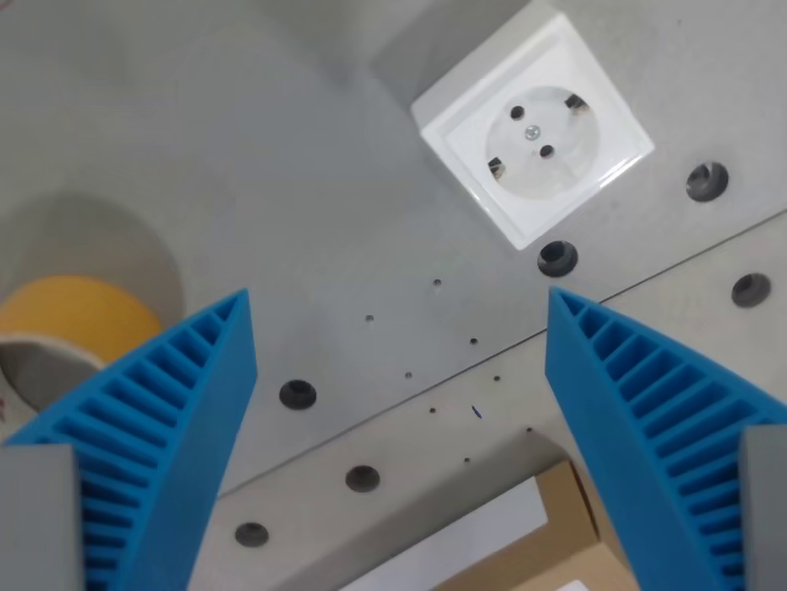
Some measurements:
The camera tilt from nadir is 26°.
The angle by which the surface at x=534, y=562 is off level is 88°.
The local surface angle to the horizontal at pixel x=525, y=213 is 3°.
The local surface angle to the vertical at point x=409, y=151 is 90°.
